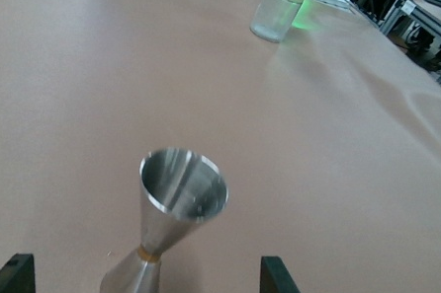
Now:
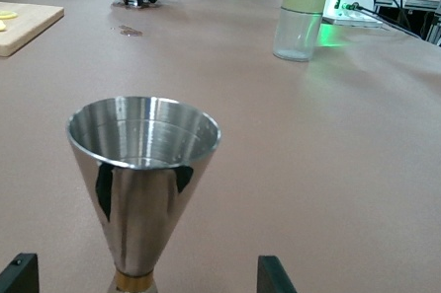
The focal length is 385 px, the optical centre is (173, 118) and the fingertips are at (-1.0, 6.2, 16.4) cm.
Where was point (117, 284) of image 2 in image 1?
[138, 254]
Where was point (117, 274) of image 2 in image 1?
[140, 248]
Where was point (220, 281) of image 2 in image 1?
[190, 246]
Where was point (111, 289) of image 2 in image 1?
[132, 255]
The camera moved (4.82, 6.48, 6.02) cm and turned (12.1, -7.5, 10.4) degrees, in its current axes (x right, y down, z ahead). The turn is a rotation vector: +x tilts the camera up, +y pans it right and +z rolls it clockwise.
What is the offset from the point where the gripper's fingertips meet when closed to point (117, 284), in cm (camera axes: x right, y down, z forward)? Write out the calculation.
In image 1: (138, 254)
Lens distortion: small
With the camera's turn undone = (138, 254) rotated by (-12.1, 7.5, -10.4) degrees = (223, 354)
Shift in x = 223 - 117 = 106 px
Pixels from centre = 223 - 173 = 50 px
Depth = (focal length × move right - pixels from centre × move ahead) / shift = (385 × 4.82 - 50 × 6.02) / 106 = (1855.7 - 301) / 106 = 1554.7 / 106 = 14.7 cm
Right of the camera = (x - centre x) × depth / focal length = (117 - 173) × 14.7 / 385 = -2.1 cm
Down from the camera = (y - centre y) × depth / focal length = (284 - 118) × 14.7 / 385 = 6.3 cm
From the fingertips = (right, down, depth) - fingertips = (-2.1, 6.3, 14.7) - (-1.0, 6.2, 16.4) = (-1.1, 0.1, -1.7) cm
Would the fingertips close on that exact spot? yes
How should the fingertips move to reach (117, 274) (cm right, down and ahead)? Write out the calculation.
In image 1: (140, 248)
Lens distortion: small
With the camera's turn undone = (140, 248) rotated by (-12.1, 7.5, -10.4) degrees = (224, 347)
Shift in x = 224 - 117 = 107 px
Pixels from centre = 224 - 173 = 51 px
Depth = (focal length × move right - pixels from centre × move ahead) / shift = (385 × 4.82 - 51 × 6.02) / 107 = (1855.7 - 307.02) / 107 = 1548.68 / 107 = 14.5 cm
Right of the camera = (x - centre x) × depth / focal length = (117 - 173) × 14.5 / 385 = -2.1 cm
Down from the camera = (y - centre y) × depth / focal length = (274 - 118) × 14.5 / 385 = 5.9 cm
From the fingertips = (right, down, depth) - fingertips = (-2.1, 5.9, 14.5) - (-1.0, 6.2, 16.4) = (-1.1, -0.3, -1.9) cm
Would the fingertips close on that exact spot? yes
